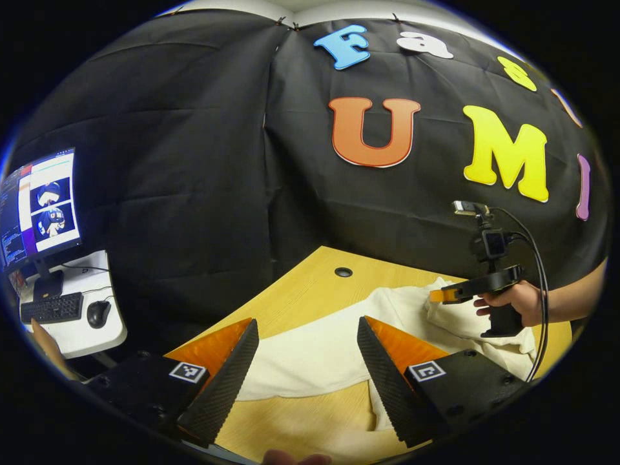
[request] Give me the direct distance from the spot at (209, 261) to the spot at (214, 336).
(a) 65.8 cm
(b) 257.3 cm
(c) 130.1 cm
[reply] (a) 65.8 cm
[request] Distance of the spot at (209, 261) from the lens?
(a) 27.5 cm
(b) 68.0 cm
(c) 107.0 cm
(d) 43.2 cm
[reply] (b) 68.0 cm
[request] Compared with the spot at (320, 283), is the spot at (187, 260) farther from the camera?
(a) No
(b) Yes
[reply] (b) Yes
